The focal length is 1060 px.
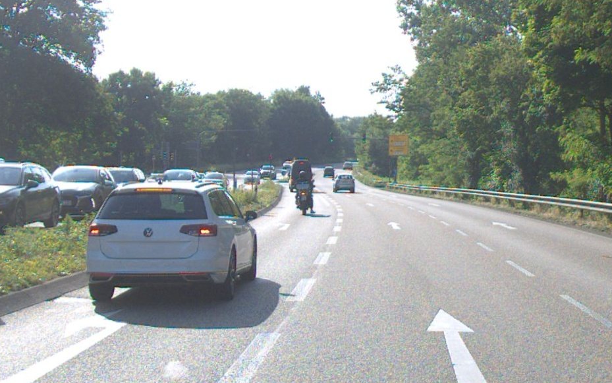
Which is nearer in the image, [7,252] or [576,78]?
[7,252]

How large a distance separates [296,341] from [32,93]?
179 feet

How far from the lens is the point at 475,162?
77.6m

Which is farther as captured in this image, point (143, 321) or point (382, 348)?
point (143, 321)

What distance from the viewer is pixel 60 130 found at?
6903 centimetres

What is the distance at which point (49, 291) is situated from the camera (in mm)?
14392

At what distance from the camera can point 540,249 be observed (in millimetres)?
22772

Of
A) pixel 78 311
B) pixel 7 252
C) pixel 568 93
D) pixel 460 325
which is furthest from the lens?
pixel 568 93

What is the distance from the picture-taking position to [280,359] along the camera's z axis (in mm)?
9339

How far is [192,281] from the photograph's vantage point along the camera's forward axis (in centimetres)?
1226

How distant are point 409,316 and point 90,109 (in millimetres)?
68144

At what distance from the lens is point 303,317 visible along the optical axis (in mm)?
12063

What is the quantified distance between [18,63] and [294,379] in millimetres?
57335

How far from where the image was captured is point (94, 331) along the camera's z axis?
36.7ft

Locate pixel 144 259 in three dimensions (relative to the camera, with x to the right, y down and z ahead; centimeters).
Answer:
(-181, 73, 1229)

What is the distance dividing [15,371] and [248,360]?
6.17 ft

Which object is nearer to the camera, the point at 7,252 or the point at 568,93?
the point at 7,252

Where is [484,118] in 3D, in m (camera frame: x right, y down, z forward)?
(11.37, -4.41, 67.12)

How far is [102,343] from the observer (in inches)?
403

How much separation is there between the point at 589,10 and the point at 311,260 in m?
12.7

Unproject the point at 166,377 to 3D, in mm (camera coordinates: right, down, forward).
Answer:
(-1085, 1395, 8554)

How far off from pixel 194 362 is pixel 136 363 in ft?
1.59

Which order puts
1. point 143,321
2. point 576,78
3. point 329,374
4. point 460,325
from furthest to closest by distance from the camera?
point 576,78, point 143,321, point 460,325, point 329,374
